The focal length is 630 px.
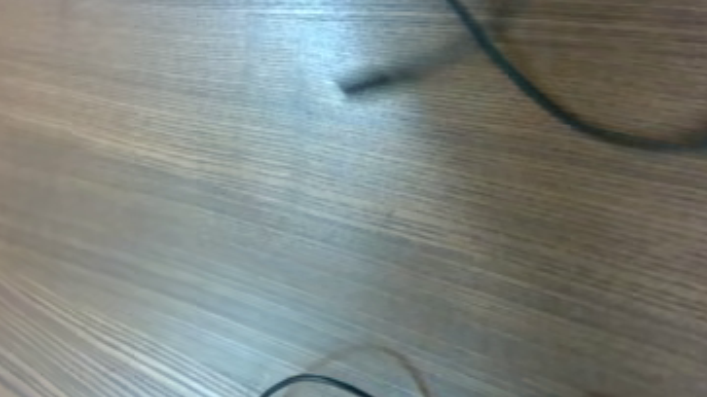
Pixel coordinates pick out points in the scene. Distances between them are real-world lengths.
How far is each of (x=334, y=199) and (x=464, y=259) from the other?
0.077 meters

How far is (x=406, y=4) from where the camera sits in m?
0.308

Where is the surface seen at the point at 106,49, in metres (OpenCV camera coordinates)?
(-0.165, -0.099, 0.413)

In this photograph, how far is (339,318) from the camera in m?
0.346

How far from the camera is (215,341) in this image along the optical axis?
15.52 inches

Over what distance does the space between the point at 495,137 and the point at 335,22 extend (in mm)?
102

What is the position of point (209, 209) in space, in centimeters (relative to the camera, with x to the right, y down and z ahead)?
(-8.9, 0.7, 38.4)

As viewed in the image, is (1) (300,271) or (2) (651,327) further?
(1) (300,271)

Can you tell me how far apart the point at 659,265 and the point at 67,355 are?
0.417 m

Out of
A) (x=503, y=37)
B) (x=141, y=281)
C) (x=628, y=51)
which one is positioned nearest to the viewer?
(x=628, y=51)

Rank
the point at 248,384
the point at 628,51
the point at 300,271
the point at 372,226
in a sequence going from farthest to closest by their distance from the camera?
the point at 248,384, the point at 300,271, the point at 372,226, the point at 628,51

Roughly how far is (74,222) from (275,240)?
0.597ft

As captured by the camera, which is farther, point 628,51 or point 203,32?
point 203,32

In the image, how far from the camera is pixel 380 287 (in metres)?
0.332

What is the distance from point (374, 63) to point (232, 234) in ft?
0.444

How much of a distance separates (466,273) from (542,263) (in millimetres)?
36

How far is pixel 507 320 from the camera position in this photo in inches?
11.83

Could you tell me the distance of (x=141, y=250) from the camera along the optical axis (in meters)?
0.418

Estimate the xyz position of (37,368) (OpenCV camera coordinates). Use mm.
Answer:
(-259, 140, 496)

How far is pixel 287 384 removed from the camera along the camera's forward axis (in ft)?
1.177

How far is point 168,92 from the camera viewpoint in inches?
15.34

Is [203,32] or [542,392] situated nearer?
[542,392]

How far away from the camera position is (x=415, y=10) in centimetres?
30.6
